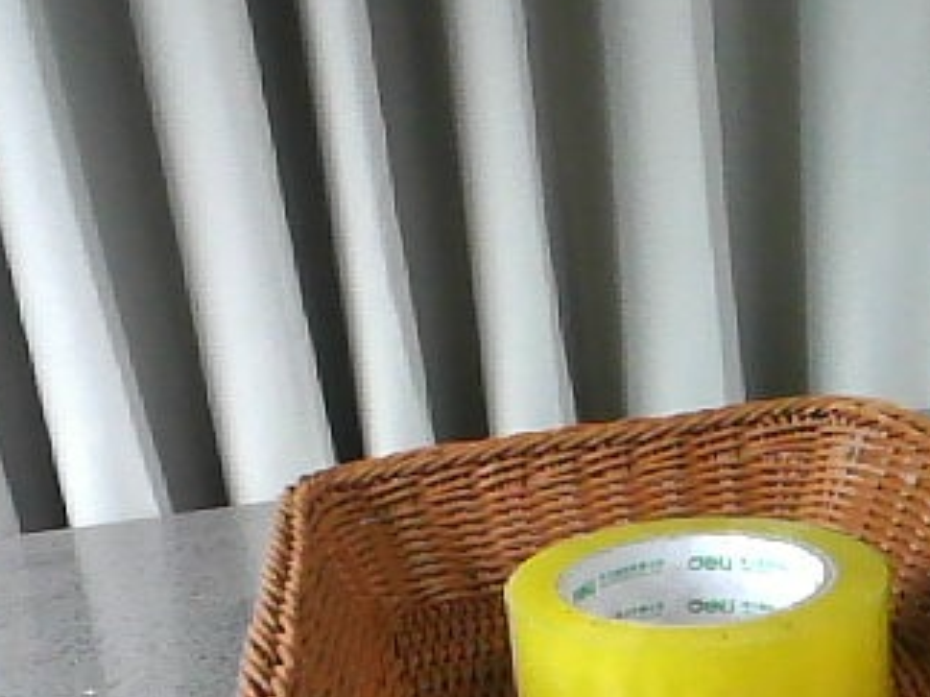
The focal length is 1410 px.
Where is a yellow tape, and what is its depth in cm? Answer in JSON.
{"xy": [701, 660], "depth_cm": 36.7}
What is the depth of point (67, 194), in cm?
71.2
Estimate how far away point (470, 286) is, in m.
0.78
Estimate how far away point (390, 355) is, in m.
0.76
